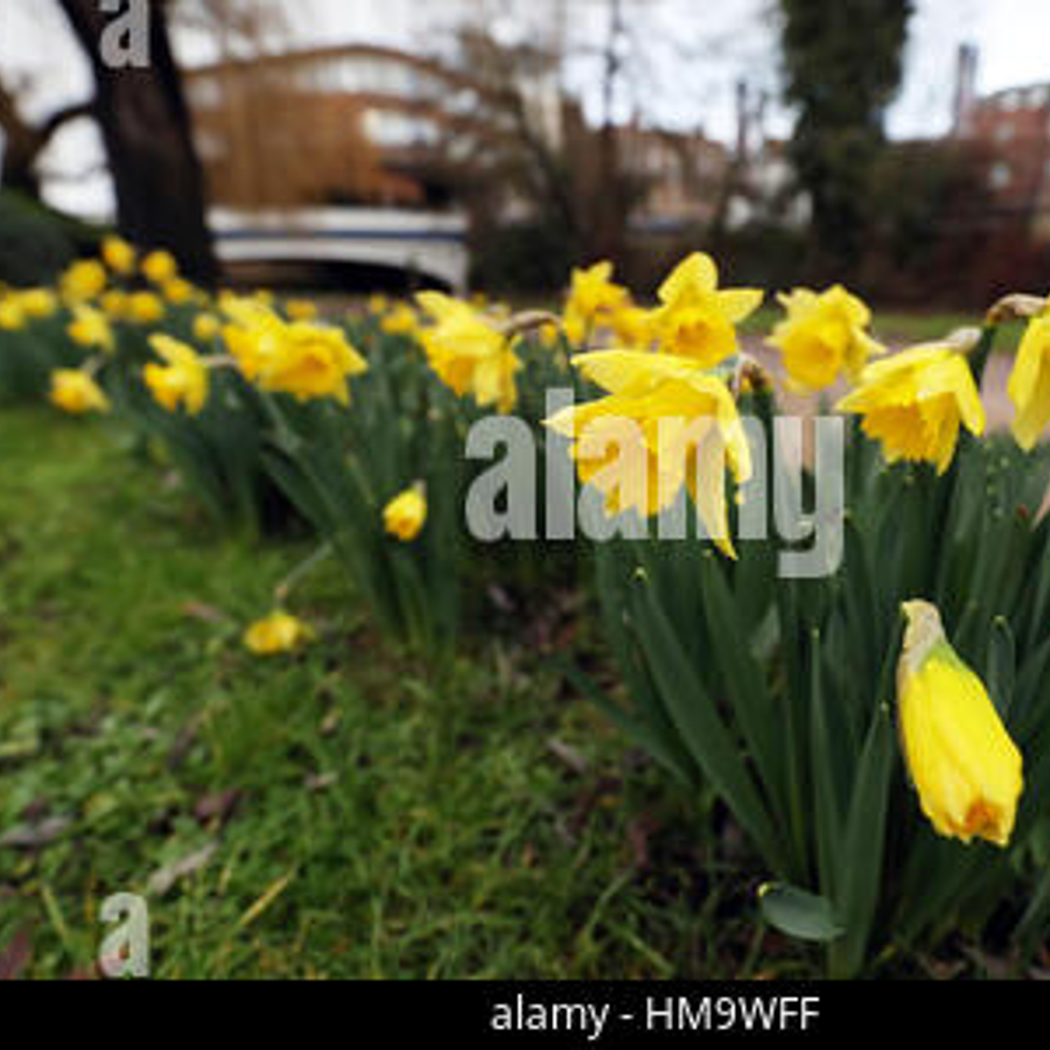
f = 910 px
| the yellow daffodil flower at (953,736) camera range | 281 mm. |
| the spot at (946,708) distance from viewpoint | 281 mm. |
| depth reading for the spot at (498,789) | 444 mm. |
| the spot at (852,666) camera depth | 332 mm. |
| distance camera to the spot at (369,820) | 432 mm. |
